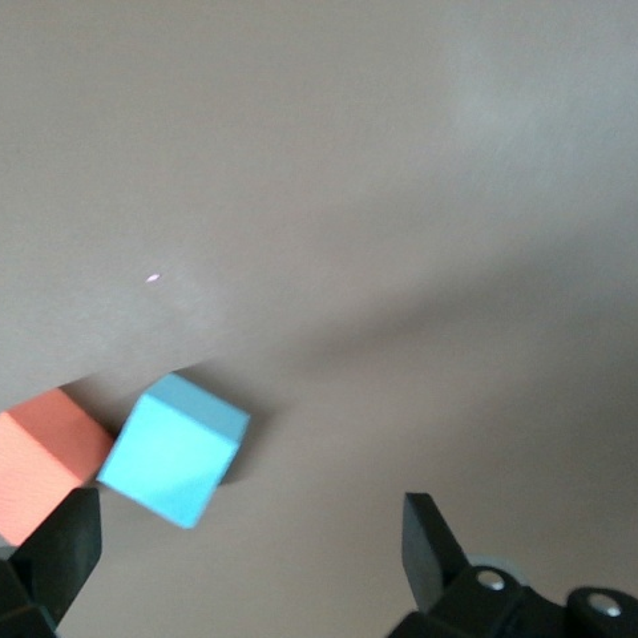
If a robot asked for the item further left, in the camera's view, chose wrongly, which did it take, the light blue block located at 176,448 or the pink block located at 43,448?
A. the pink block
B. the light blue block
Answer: B
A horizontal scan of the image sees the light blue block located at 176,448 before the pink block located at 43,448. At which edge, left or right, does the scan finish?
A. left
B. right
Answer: A
